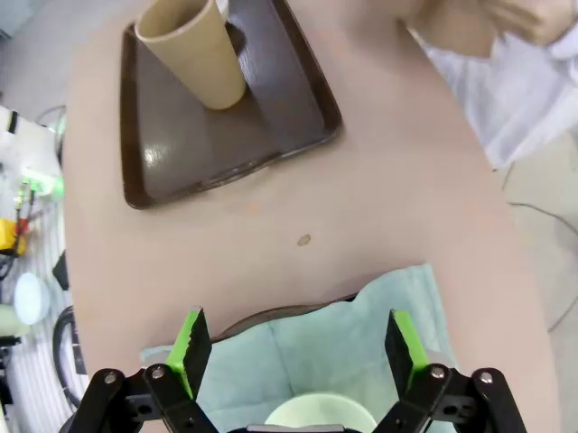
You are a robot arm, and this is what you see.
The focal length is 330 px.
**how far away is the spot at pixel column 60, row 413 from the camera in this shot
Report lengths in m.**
That's 0.521 metres.

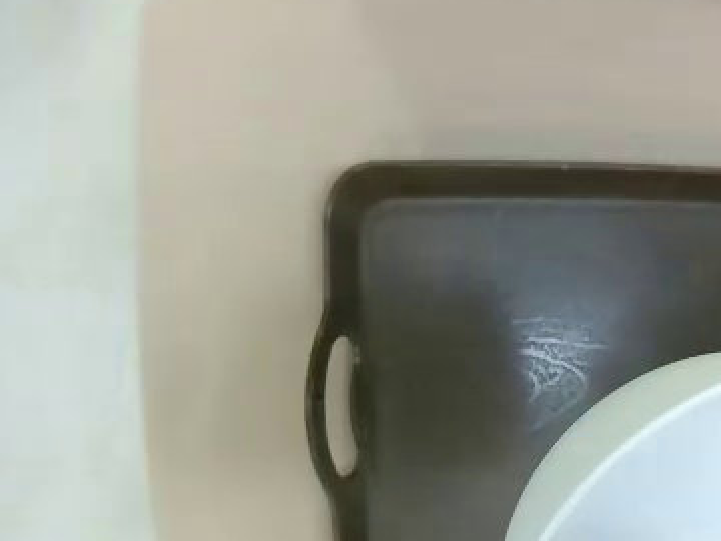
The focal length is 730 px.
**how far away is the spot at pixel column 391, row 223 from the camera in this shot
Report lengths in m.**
That's 0.447 metres.

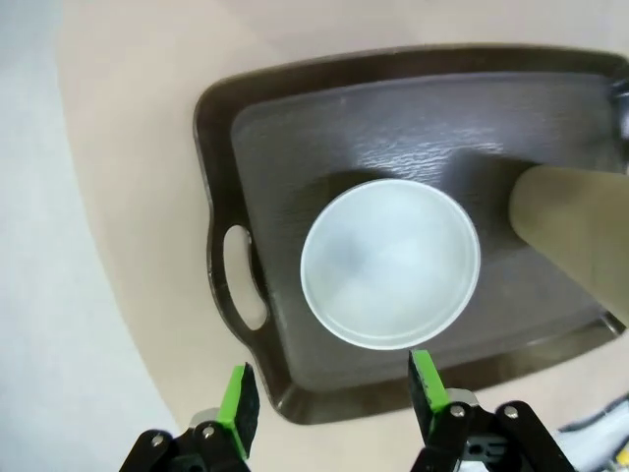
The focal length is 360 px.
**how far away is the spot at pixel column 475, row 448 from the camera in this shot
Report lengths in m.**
That's 0.088 metres.

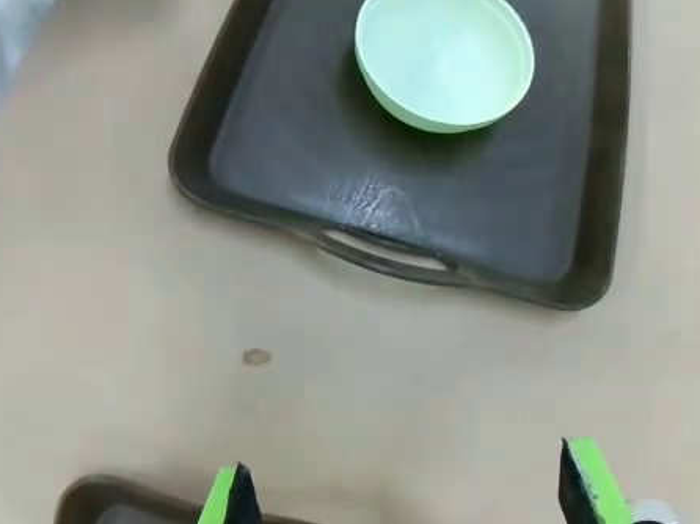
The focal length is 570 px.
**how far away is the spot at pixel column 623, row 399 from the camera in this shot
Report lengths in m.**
That's 0.390 metres.

